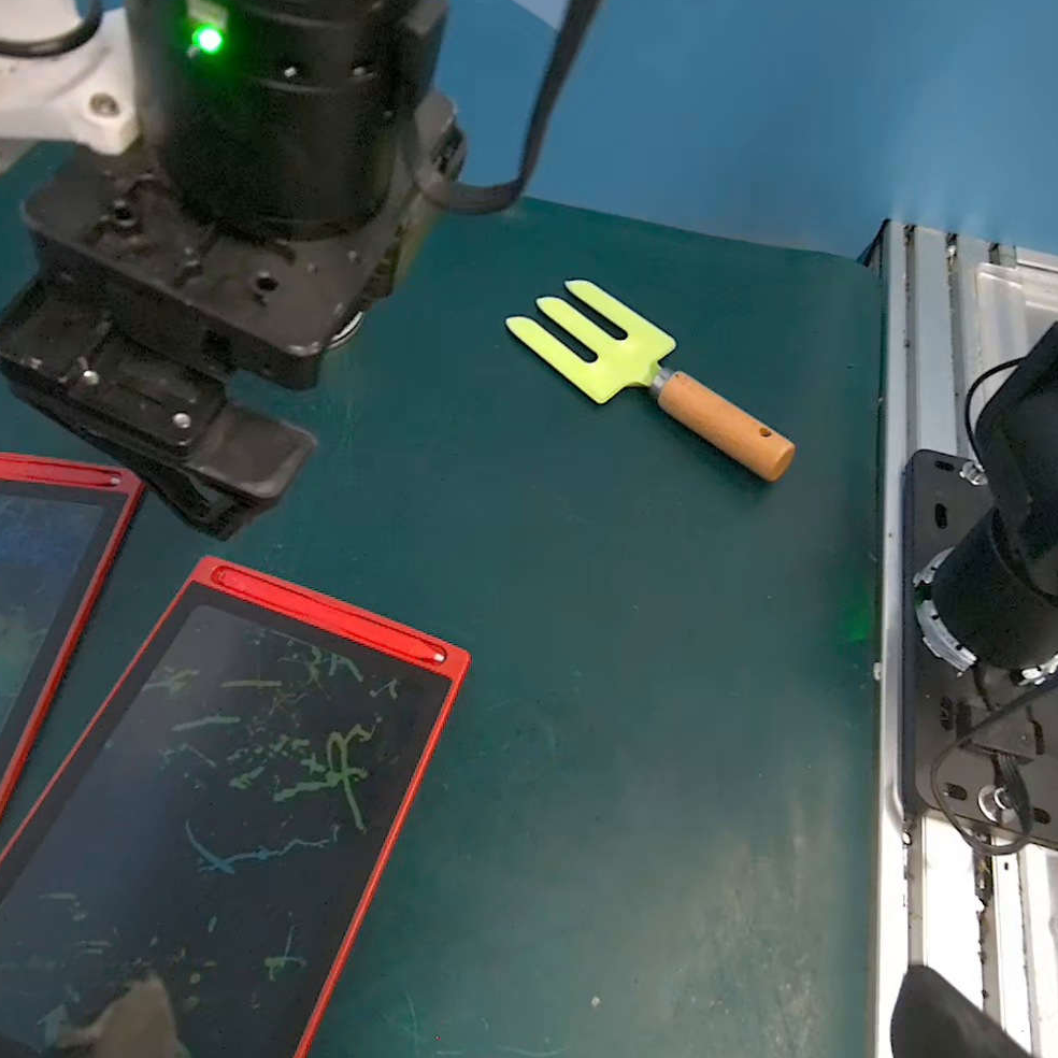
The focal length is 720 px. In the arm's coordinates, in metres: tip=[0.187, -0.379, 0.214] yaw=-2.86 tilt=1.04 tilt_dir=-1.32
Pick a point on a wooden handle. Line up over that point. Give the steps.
Wooden handle: at (728, 426)
Going straight down, the gripper lands at: (509, 1040)
Gap right in the image ≈ 0.115 m
Gap up in the image ≈ 0.259 m
Image right, in the arm's axes = (cos(yaw), sin(yaw)) = (cos(-2.86), sin(-2.86)) = (-0.961, -0.278)
Image up, in the arm's axes = (-sin(yaw), cos(yaw)) = (0.278, -0.961)
Move = gap right × image right + gap up × image up = 0.115 × (-0.961, -0.278) + 0.259 × (0.278, -0.961) = (-0.039, -0.281) m
Goal = tip + move = (0.187, -0.379) + (-0.039, -0.281) = (0.148, -0.660) m
Length of the move = √((-0.039)² + (-0.281)²) = 0.284 m
Lined up before moving (within 0.02 m)? 0.284 ≥ 0.02, so no
